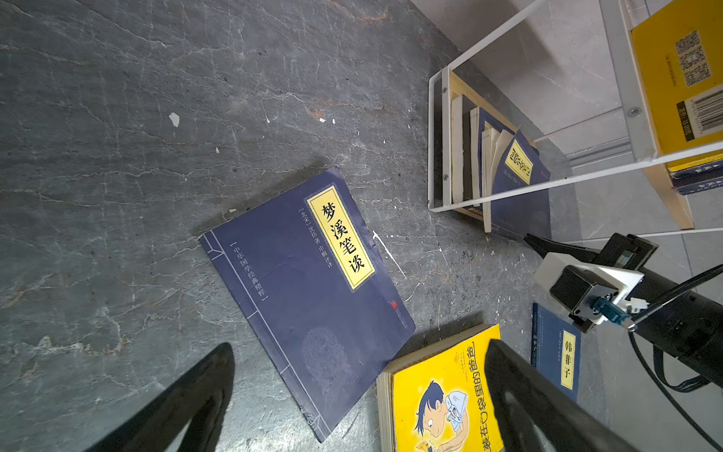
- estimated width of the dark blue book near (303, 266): 132 millimeters
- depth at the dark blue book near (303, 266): 225 millimeters
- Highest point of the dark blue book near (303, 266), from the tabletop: 15 millimeters
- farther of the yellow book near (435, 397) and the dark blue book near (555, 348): the dark blue book
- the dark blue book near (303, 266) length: 187 millimeters
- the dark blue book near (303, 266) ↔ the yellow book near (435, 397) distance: 205 millimeters
